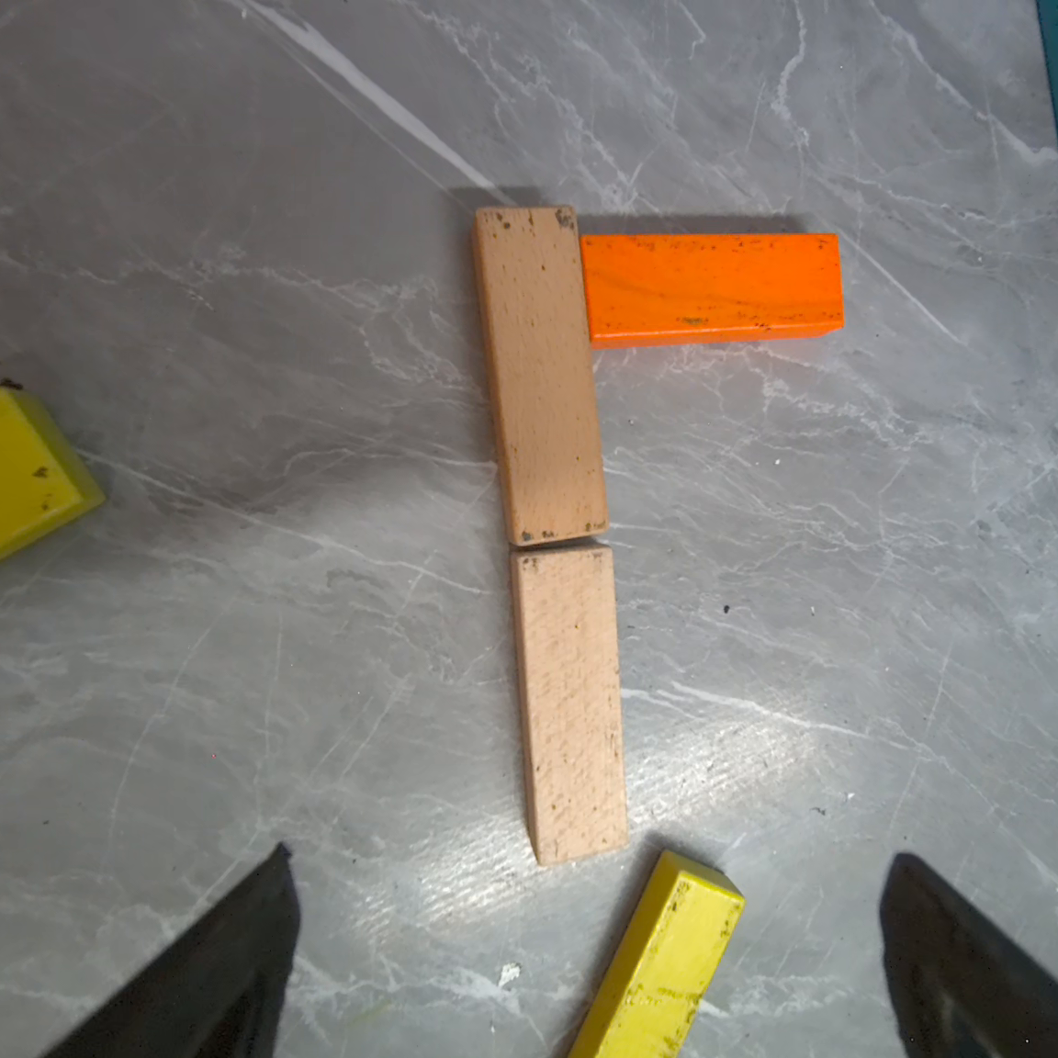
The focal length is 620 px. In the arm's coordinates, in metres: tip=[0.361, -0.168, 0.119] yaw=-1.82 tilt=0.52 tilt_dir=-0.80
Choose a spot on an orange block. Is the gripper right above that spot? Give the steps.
Orange block: pixel (711, 286)
Spot straight below the gripper: (500, 704)
Gap right in the picture ≈ 0.063 m
Gap up in the picture ≈ 0.121 m
Picture right, in the arm's axes = (cos(yaw), sin(yaw)) = (cos(-1.82), sin(-1.82)) = (-0.247, -0.969)
Picture up, in the arm's axes = (-sin(yaw), cos(yaw)) = (0.969, -0.247)
Move = gap right × picture right + gap up × picture up = 0.063 × (-0.247, -0.969) + 0.121 × (0.969, -0.247) = (0.102, -0.091) m
Goal = tip + move = (0.361, -0.168) + (0.102, -0.091) = (0.463, -0.259) m
Distance to move = √(0.102² + (-0.091)²) = 0.137 m
Lined up (within 0.02 m)? 0.137 ≥ 0.02, so no
